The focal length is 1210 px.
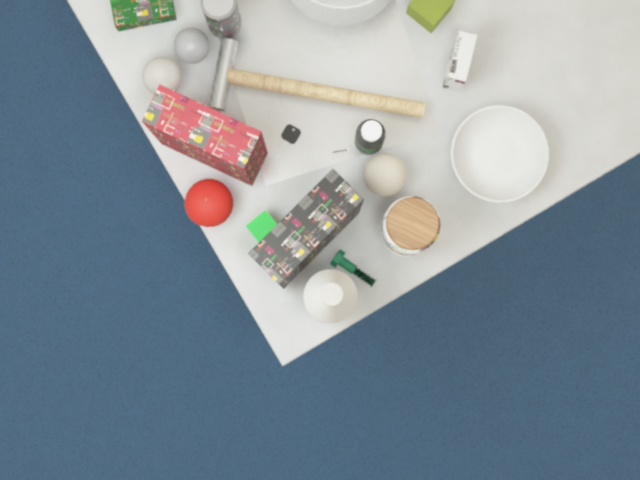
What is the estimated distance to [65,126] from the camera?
2.616 meters

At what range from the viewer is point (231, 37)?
190.8 cm

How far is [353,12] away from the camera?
1.837 meters

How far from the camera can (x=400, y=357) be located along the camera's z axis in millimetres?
2582

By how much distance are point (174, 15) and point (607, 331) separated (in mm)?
1220

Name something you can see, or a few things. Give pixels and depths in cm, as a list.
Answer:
- box (459, 61): 182.5 cm
- bottle (369, 137): 180.4 cm

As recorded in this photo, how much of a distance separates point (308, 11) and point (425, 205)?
372mm

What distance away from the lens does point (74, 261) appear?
2.596 metres

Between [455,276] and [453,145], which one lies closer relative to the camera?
[453,145]

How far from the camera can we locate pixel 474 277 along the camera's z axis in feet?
8.510

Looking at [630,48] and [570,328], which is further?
[570,328]

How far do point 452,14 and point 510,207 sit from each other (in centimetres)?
31.9

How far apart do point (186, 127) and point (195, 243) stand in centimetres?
93.0

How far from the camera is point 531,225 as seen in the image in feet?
8.536

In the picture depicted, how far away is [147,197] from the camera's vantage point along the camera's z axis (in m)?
2.605

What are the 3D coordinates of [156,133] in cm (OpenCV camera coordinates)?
(-23.8, -15.5, 176.2)

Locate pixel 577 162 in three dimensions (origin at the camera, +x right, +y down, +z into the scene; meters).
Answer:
(0.404, -0.122, 1.903)
